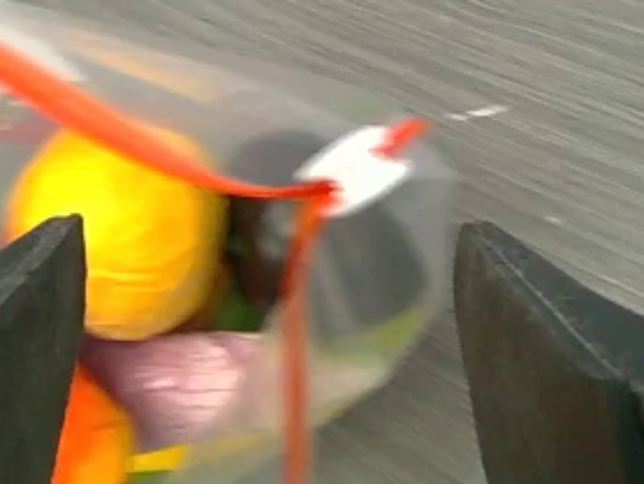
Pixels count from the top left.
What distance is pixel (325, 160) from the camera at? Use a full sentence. Relative to the camera, pixel (325, 160) sits at a depth of 6.3 inches.
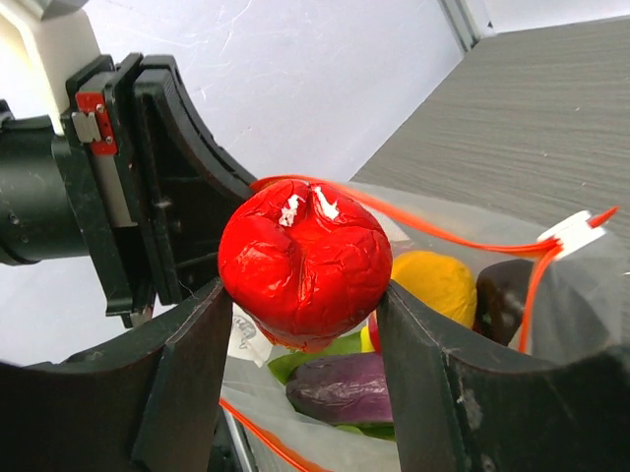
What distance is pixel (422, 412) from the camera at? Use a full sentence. Relative to the camera, pixel (422, 412) sits at a depth of 3.4 inches.
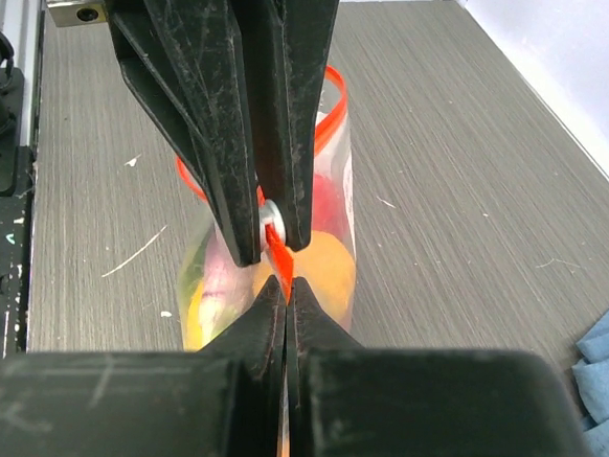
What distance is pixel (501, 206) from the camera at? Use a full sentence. Relative to the camera, pixel (501, 206) sits at a depth of 20.0 inches.
